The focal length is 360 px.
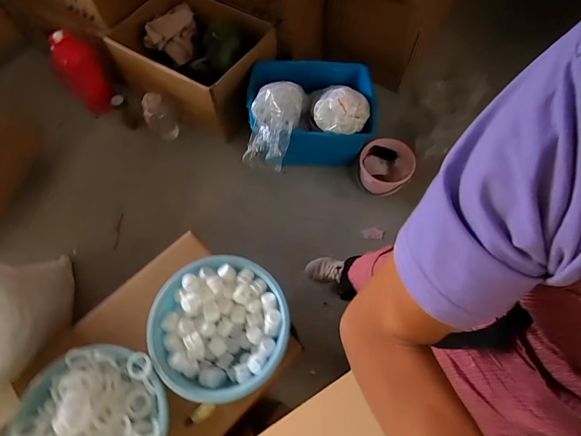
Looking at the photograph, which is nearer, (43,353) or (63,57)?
(43,353)

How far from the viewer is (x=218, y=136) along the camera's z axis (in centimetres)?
186.5

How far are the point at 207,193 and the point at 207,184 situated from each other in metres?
0.06

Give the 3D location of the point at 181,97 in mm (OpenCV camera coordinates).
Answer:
(-496, -551, 1626)

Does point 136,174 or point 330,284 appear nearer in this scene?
point 330,284

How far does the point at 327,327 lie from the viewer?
4.274 ft

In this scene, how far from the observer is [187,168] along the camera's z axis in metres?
1.98

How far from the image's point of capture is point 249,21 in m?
1.92

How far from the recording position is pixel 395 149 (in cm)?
167.3

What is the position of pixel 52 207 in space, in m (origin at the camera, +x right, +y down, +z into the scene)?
(-1.220, -0.052, 1.834)

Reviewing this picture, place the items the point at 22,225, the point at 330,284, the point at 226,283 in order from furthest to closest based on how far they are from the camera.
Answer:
the point at 22,225, the point at 330,284, the point at 226,283

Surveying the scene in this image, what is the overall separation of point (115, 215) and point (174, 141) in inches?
20.93

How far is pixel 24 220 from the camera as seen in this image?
68.52 inches

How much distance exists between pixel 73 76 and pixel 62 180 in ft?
1.87

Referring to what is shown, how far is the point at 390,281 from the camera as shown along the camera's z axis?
0.27m

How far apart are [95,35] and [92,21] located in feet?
0.26

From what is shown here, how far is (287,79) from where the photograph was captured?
162.7 centimetres

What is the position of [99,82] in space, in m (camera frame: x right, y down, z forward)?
(-0.892, -0.633, 1.667)

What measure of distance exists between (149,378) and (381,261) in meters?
0.63

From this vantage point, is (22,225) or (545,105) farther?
(22,225)

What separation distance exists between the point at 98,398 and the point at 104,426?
0.06 m

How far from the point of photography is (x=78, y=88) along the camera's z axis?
1676mm

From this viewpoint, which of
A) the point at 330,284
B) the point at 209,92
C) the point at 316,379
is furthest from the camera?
the point at 209,92
